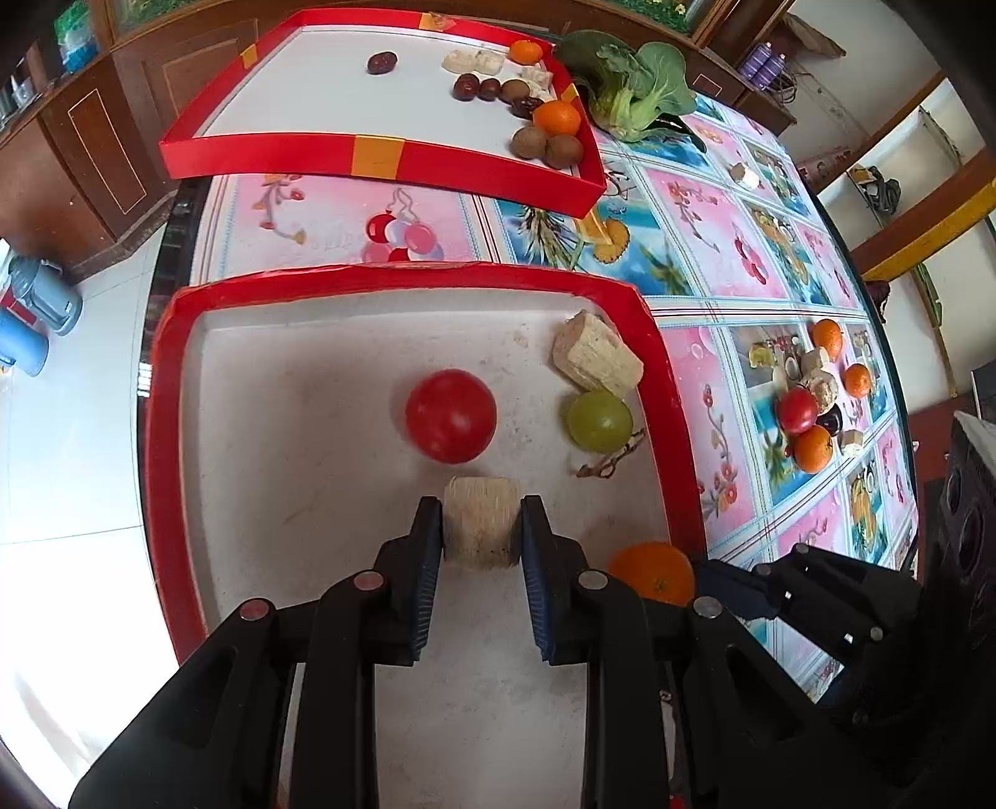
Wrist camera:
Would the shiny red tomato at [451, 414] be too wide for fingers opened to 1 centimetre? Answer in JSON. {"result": true}
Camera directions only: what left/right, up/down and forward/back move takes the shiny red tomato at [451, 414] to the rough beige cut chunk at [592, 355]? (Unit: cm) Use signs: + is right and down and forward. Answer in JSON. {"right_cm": 5.5, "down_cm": -2.3, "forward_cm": 2.7}
